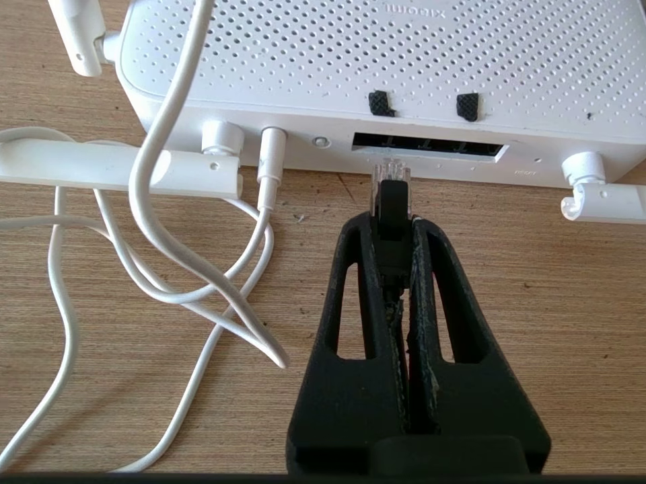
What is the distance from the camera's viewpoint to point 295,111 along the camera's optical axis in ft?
0.468

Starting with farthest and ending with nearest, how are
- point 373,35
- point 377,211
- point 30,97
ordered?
point 30,97 → point 373,35 → point 377,211

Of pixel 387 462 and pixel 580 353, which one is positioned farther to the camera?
pixel 580 353

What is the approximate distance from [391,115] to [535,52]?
0.064 meters

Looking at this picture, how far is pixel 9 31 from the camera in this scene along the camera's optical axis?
0.633 feet

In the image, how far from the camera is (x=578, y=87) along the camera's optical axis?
0.150 metres

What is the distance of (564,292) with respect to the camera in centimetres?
15.8

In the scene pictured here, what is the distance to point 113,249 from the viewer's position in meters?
0.157

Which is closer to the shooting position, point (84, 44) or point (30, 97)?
point (84, 44)

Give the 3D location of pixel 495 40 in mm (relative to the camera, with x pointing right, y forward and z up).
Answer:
(64, 156, 74)

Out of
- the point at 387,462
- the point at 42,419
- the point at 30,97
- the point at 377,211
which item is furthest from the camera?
the point at 30,97

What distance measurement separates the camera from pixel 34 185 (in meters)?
0.165

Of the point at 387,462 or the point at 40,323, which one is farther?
the point at 40,323

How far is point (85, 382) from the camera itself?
139 mm

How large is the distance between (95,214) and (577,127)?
17.3 cm

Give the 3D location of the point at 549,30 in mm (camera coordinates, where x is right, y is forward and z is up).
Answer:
(86, 160, 81)

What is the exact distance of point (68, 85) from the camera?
184mm

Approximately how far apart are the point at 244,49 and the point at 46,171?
74mm

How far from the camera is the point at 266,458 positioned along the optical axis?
0.433 feet

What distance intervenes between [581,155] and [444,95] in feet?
0.183

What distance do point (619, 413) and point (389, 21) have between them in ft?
0.527

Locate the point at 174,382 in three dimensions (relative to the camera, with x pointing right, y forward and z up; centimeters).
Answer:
(-4.6, 14.0, -4.4)
